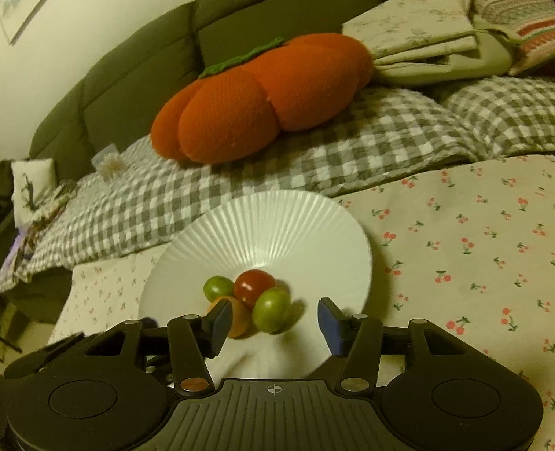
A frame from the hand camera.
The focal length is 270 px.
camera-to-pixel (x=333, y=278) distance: 20.1 cm.
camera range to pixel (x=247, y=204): 28.9 cm.
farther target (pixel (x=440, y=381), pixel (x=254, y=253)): Pixel (x=254, y=253).
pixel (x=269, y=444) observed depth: 3.8 cm.
